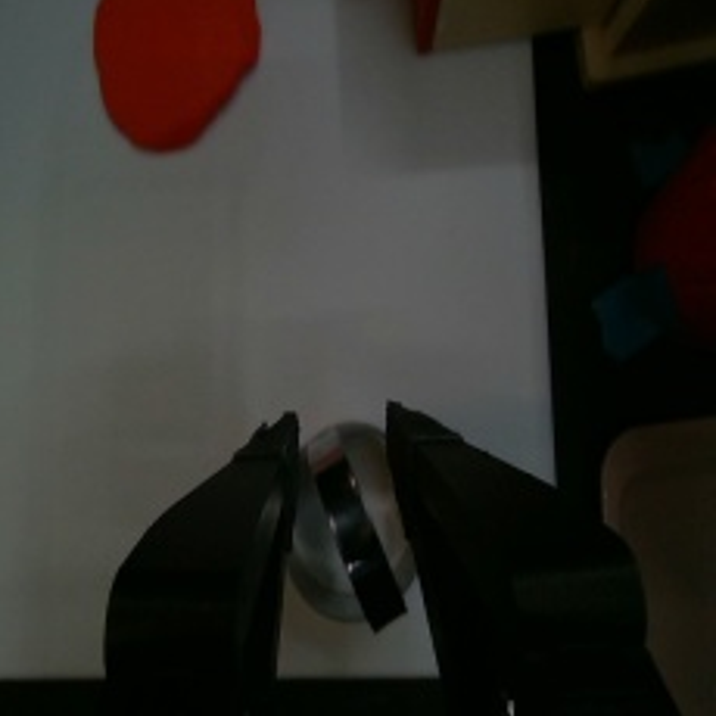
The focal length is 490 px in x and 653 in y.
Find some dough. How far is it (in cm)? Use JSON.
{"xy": [179, 54], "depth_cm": 23.0}
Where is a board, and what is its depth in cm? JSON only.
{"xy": [107, 384], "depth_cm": 22.6}
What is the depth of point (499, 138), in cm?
23.0
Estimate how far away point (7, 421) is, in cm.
22.6
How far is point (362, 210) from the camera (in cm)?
22.9
